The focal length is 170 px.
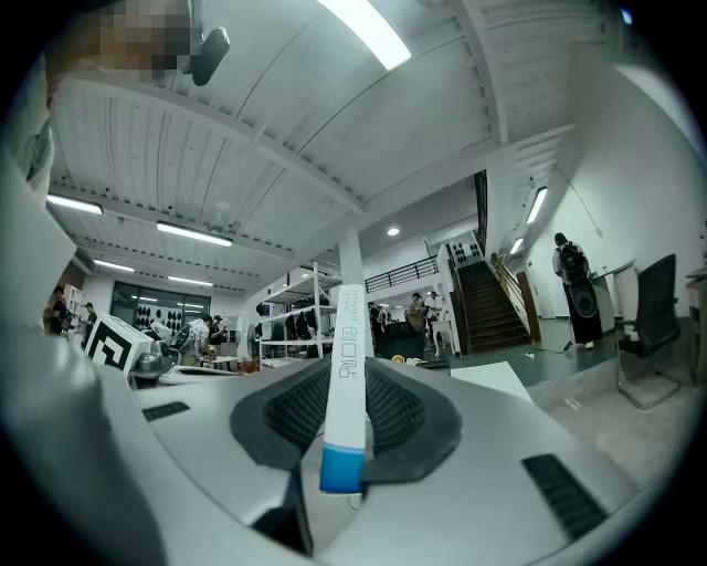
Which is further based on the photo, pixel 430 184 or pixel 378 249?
pixel 378 249

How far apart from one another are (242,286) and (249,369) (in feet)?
15.79

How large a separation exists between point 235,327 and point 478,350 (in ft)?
22.82

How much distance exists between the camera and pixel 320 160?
1.69 m

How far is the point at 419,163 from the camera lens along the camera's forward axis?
1790mm

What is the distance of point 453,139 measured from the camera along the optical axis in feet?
4.71

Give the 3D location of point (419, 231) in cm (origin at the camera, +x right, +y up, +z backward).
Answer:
(317.0, 221.8, -737.5)

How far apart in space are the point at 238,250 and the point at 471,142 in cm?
441.8

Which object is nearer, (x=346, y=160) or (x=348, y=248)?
(x=346, y=160)

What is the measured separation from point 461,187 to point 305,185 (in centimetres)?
687.7

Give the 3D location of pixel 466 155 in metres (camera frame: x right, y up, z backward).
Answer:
(1.376, 1.478, -1.493)

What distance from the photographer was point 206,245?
282.6cm

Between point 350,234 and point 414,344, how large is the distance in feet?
5.99

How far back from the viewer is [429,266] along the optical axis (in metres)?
7.43

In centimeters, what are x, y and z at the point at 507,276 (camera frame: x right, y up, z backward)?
(401.1, 5.0, -338.4)

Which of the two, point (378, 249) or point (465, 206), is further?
point (378, 249)

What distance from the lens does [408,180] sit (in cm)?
201.2

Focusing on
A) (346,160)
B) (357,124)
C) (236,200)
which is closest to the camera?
(357,124)

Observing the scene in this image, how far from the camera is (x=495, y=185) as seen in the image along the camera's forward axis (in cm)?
205.7

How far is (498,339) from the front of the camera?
101.69 inches

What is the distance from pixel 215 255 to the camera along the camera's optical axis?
3254 millimetres

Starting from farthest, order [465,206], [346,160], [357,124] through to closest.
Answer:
1. [465,206]
2. [346,160]
3. [357,124]

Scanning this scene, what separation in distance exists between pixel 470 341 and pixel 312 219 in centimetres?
385.6
